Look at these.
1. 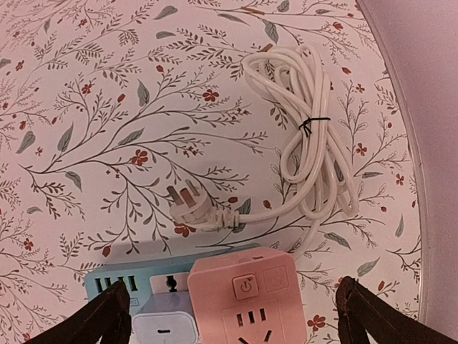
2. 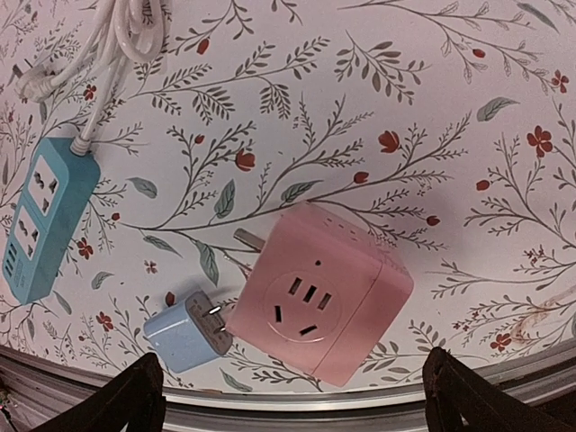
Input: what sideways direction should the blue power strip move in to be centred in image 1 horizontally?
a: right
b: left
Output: a
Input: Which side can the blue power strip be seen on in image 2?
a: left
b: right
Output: a
